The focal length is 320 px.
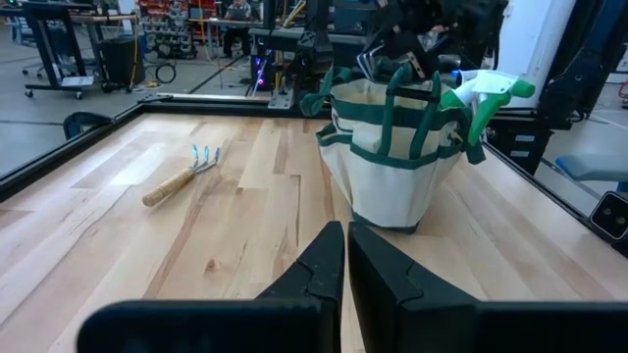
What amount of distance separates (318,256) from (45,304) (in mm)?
264

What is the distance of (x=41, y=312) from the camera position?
22.6cm

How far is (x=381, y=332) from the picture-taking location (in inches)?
2.77

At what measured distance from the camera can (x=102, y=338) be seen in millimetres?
36

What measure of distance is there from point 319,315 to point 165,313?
0.67 inches

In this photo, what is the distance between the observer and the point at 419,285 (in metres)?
0.063

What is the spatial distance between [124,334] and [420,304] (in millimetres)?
45

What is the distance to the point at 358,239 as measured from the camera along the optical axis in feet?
0.292

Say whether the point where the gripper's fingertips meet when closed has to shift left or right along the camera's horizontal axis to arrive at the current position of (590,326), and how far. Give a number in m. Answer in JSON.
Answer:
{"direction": "right", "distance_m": 0.020}

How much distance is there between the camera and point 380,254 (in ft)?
0.258

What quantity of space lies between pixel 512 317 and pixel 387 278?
0.109ft

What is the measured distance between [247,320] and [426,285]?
0.134 feet

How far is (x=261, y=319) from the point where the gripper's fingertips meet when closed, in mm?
77

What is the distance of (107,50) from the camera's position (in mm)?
2962

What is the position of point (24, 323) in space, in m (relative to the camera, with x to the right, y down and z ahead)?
(-0.203, 0.100, 0.218)

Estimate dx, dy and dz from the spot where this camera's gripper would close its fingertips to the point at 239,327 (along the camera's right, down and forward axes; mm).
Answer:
(-19, -3, -75)

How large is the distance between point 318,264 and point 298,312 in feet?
0.126

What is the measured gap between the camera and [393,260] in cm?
7.5

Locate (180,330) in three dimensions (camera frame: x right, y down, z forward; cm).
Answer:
(-1.5, 1.7, 3.5)

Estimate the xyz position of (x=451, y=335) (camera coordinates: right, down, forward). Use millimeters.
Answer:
(17, 20, 40)

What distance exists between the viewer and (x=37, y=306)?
0.755 ft
